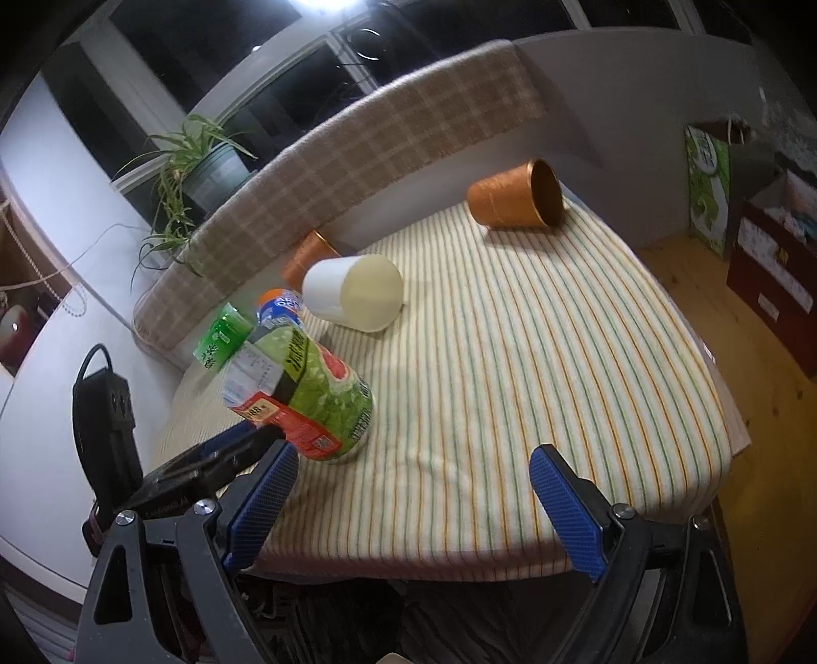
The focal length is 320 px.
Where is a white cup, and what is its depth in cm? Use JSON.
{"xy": [353, 293], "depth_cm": 27.9}
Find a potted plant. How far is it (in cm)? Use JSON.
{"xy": [203, 163], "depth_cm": 43.9}
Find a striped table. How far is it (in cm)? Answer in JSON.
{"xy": [536, 357], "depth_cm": 21.0}
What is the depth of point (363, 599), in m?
0.326
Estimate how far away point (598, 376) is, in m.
0.178
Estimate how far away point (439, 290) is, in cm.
31.2
